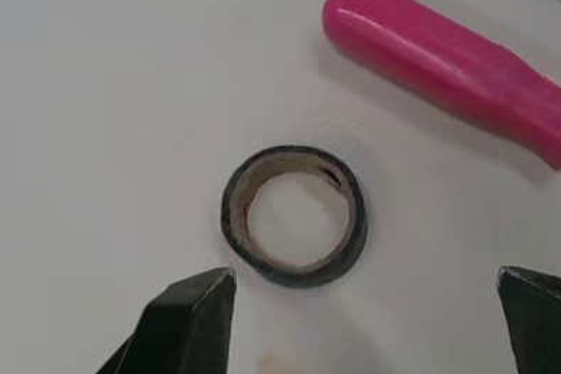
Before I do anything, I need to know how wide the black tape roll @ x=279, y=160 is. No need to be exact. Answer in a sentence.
A gripper closing on the black tape roll @ x=279, y=160 needs an opening of about 4 centimeters.
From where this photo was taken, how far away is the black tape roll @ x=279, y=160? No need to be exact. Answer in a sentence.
The black tape roll @ x=279, y=160 appears at a camera distance of 17 centimeters.
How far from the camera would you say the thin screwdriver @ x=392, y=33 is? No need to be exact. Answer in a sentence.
The thin screwdriver @ x=392, y=33 lies at roughly 16 centimeters from the camera.
